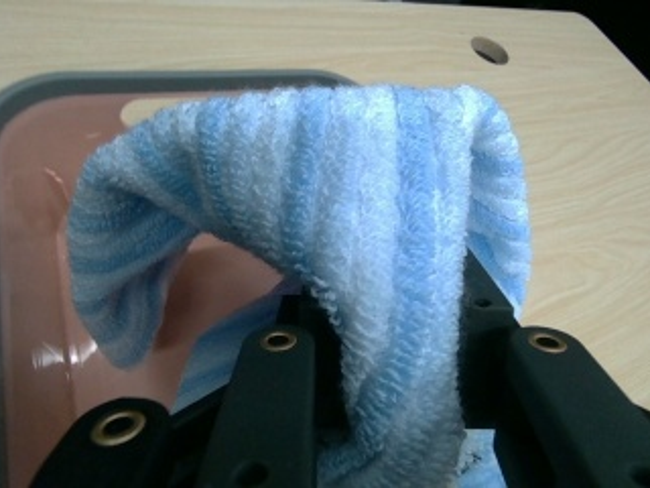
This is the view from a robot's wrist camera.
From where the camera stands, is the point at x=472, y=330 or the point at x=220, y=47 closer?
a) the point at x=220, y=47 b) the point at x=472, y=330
b
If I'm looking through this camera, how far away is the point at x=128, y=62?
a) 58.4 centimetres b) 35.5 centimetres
b
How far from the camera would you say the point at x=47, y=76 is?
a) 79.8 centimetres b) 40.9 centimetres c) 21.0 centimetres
c
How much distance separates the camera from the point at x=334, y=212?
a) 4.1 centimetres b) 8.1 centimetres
b
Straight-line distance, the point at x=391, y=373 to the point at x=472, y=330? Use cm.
1.7 centimetres
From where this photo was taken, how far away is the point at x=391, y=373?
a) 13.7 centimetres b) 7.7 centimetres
b
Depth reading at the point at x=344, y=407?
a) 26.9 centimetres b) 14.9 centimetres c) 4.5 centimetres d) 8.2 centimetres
d
